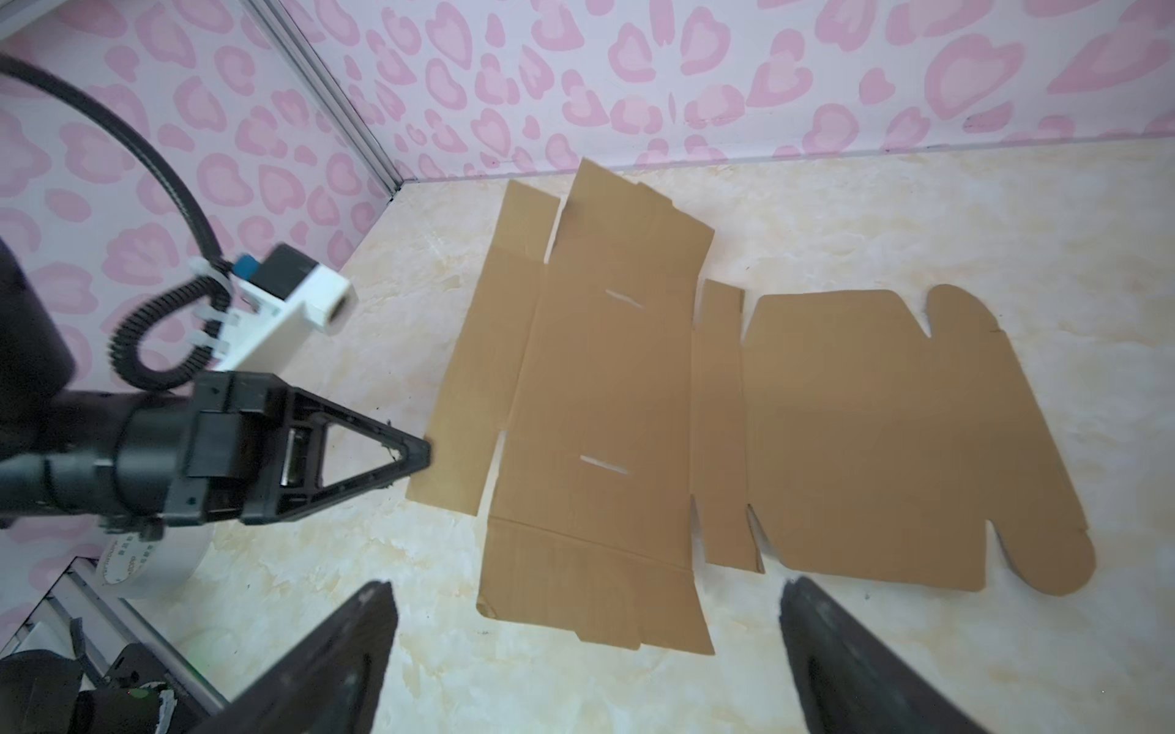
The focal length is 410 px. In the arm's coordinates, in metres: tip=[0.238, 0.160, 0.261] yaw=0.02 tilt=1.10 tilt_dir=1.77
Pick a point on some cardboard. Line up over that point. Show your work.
Cardboard: at (854, 426)
Going straight down, the gripper lands at: (693, 648)
Error right in the picture: about 0.148 m
Error up in the picture: about 0.139 m
Picture right, in the arm's axes = (cos(yaw), sin(yaw)) = (cos(0.02), sin(0.02)) = (1.000, 0.020)
Picture up, in the arm's axes = (-sin(yaw), cos(yaw)) = (-0.020, 1.000)
Move = error right * picture right + error up * picture up = 0.148 * (1.000, 0.020) + 0.139 * (-0.020, 1.000) = (0.145, 0.142) m
Goal = tip + move = (0.238, 0.160) + (0.145, 0.142) = (0.383, 0.302) m
Distance to move = sqrt(0.145^2 + 0.142^2) = 0.203 m
Lined up to begin with (within 0.02 m)? 0.203 >= 0.02, so no
